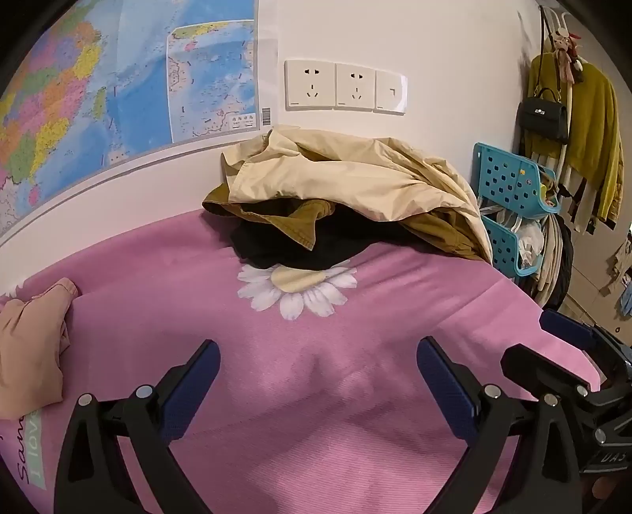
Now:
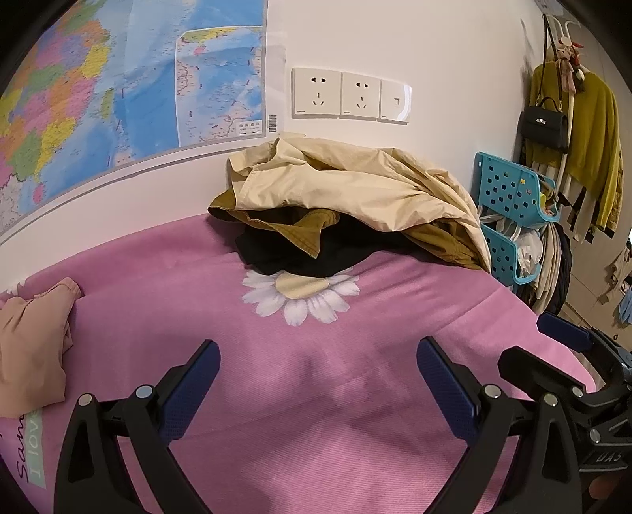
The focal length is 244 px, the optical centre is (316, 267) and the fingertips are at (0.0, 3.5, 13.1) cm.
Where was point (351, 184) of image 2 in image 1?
[347, 175]
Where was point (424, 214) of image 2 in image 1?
[421, 203]
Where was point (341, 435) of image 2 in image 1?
[341, 434]
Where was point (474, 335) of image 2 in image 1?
[478, 327]
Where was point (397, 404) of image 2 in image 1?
[399, 400]
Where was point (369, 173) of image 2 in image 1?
[364, 163]
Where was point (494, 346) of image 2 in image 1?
[498, 340]
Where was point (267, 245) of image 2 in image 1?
[263, 239]
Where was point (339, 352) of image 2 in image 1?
[338, 347]
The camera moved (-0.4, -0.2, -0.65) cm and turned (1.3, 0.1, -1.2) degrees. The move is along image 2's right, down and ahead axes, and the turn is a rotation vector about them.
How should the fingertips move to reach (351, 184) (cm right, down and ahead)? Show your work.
Match in image 1: (347, 175)
Lens distortion: small
Without the rotation = (347, 175) rotated by (-1.3, -0.1, 1.2) degrees = (348, 182)
Disparity in x = 348 − 351 = -3 px, too small to triangulate
Depth by eye ≈ 28.1 cm
Right of the camera ≈ 4.3 cm
Down from the camera ≈ -10.0 cm
From the fingertips = (right, down, depth) − fingertips = (4.3, -10.0, 28.1) − (0.0, 3.5, 13.1) = (4.3, -13.5, 15.0) cm
Between the fingers? no
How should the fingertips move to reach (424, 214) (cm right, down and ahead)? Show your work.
Match in image 1: (421, 203)
Lens distortion: small
Without the rotation = (421, 203) rotated by (-1.3, -0.1, 1.2) degrees = (421, 211)
Disparity in x = 421 − 424 = -3 px, too small to triangulate
Depth by eye ≈ 27.7 cm
Right of the camera ≈ 13.3 cm
Down from the camera ≈ -6.6 cm
From the fingertips = (right, down, depth) − fingertips = (13.3, -6.6, 27.7) − (0.0, 3.5, 13.1) = (13.3, -10.1, 14.6) cm
Between the fingers? no
